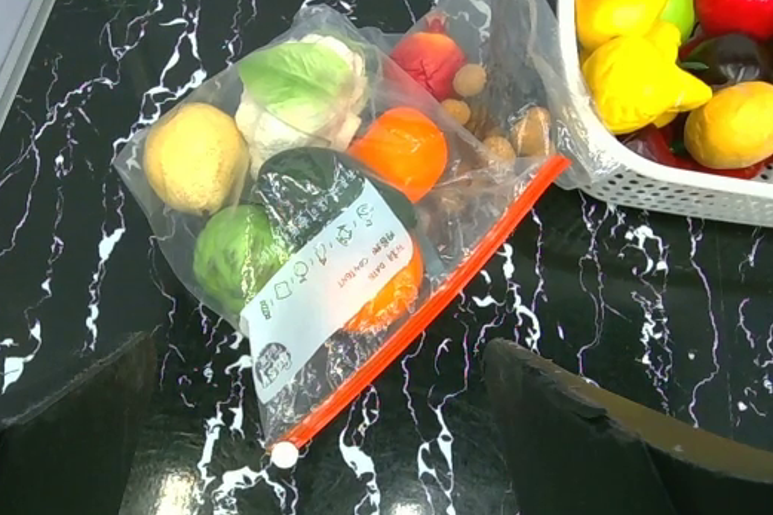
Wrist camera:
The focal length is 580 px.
Relative to the orange-red zip strip, is the glossy red round fruit at pixel x=428, y=60 up or down in the image?
A. up
B. down
-> A
As seen from the wrist camera, should the glossy red round fruit at pixel x=428, y=60 be pushed left or right so that it lines up with the gripper?
A. right
B. left
-> B
Tell me if the orange-red zip strip is on the right or left side of the gripper as shown in the photo.
A. left
B. right
-> B
Advancing 3.7 in: do the gripper fingertips stop short of the orange-red zip strip?
A. No
B. Yes
-> B
